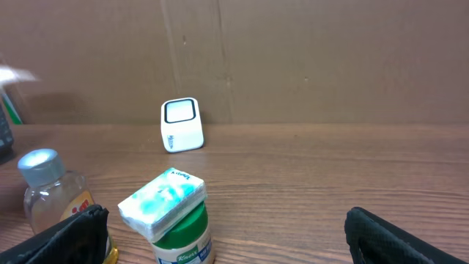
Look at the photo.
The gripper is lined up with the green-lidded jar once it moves 4.9 centimetres left and 13.1 centimetres down.
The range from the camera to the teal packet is 21.6 centimetres.
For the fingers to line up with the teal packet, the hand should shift 7.2 centimetres left.
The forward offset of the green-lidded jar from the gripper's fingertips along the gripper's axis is 9.2 centimetres.
